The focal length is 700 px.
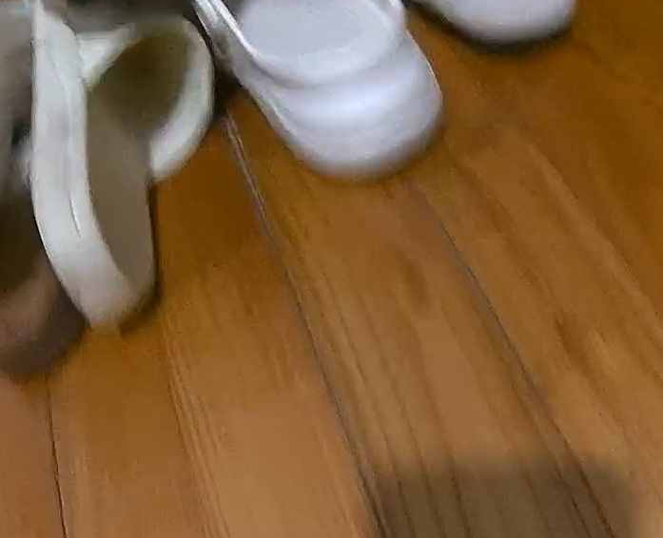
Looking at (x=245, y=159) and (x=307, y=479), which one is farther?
(x=245, y=159)

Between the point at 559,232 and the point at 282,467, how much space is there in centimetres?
16.0

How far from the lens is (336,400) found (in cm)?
29.3

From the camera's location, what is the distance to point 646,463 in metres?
0.24

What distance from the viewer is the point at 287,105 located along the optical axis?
1.117 ft

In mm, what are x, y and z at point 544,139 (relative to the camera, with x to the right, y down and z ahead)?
(106, -68, 345)

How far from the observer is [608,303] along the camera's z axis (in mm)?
281

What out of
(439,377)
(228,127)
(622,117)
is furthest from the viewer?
(228,127)

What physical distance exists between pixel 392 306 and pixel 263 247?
80 mm

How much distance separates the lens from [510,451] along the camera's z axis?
0.26 m

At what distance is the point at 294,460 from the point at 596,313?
140 millimetres

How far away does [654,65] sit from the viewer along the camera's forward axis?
35.6 centimetres

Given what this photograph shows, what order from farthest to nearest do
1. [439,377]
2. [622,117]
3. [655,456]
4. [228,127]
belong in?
[228,127]
[622,117]
[439,377]
[655,456]

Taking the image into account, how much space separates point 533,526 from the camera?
23.7cm

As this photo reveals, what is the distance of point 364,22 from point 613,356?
0.21 metres

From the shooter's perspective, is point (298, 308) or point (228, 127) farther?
point (228, 127)

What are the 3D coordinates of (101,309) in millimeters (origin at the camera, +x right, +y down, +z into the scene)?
(-104, 16, 312)

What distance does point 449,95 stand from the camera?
382 millimetres

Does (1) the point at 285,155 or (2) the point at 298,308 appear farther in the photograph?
(1) the point at 285,155

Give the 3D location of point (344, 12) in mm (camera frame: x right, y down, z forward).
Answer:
(8, -141, 370)

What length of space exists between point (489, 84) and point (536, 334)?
161 mm

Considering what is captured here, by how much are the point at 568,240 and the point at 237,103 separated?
224mm

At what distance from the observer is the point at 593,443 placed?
9.80 inches
